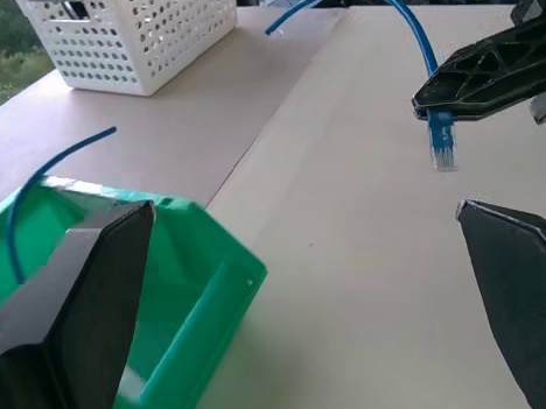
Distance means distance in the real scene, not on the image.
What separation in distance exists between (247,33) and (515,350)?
2.107ft

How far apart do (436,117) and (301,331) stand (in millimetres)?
154

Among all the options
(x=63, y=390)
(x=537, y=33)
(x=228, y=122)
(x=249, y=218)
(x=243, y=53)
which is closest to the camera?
(x=63, y=390)

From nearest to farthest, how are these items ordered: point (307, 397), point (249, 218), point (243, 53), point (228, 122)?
1. point (307, 397)
2. point (249, 218)
3. point (228, 122)
4. point (243, 53)

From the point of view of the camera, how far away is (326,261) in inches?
12.67

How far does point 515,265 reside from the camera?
3.32 inches

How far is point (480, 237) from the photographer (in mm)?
98

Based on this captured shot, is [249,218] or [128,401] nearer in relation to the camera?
[128,401]

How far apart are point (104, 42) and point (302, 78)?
0.231m

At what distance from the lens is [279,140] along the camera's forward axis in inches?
17.09

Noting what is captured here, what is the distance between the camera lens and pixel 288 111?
0.469 meters

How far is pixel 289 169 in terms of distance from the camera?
0.400 m

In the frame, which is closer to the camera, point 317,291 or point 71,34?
point 317,291

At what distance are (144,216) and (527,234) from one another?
0.247ft

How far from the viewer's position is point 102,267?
0.074 metres

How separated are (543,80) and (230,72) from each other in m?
0.411

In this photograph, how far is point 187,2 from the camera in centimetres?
56.0

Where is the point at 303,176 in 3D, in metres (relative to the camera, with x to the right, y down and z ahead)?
(0.026, -0.024, 0.391)

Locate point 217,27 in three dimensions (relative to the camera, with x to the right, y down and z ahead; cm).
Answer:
(-7.6, -24.3, 62.1)

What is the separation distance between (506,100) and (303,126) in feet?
0.842

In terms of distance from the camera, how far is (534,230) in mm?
80

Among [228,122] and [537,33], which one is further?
[228,122]

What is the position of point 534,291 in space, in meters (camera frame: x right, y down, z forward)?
(0.045, 0.015, 0.078)
